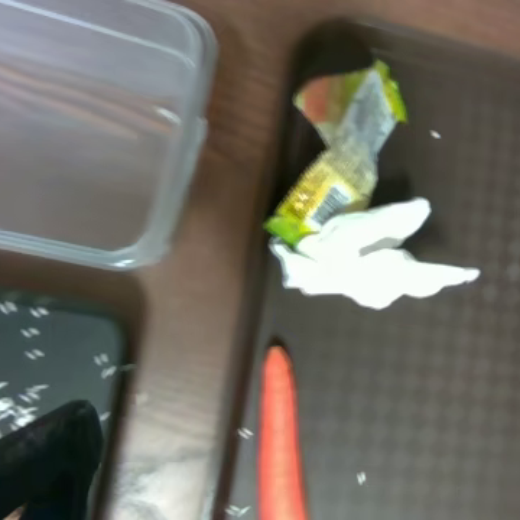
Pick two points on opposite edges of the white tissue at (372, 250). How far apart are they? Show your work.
Real span ≈ 6.4 cm
Edge pixels: (362, 212), (387, 306)
Apparent span = √((387 − 362)² + (306 − 212)²) = 97 px
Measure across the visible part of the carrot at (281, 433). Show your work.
Real span ≈ 2.4 cm
Edge pixels: (259, 434), (298, 433)
Apparent span = √((298 − 259)² + (434 − 433)²) = 39 px
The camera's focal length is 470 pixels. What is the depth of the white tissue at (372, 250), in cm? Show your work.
Depth = focal length × real span / apparent span = 470 × 6.4 / 97 = 31.0 cm
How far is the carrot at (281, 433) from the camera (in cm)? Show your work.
Depth = focal length × real span / apparent span = 470 × 2.4 / 39 = 28.9 cm
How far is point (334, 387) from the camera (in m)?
0.32
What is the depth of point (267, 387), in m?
0.29
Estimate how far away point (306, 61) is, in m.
0.34
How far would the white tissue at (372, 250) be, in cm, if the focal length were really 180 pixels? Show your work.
Depth = focal length × real span / apparent span = 180 × 6.4 / 97 = 11.9 cm
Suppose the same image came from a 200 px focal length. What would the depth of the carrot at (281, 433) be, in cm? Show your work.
Depth = focal length × real span / apparent span = 200 × 2.4 / 39 = 12.3 cm
